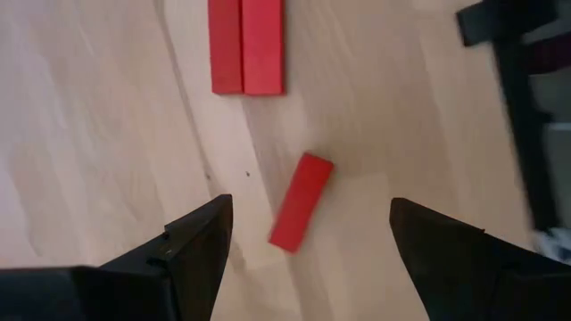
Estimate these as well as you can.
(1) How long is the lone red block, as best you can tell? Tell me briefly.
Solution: It comes to about 8.0 cm.
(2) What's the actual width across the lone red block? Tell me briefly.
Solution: I'd put it at 2.6 cm.
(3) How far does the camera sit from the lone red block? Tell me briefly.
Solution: Estimated at 22.3 cm.
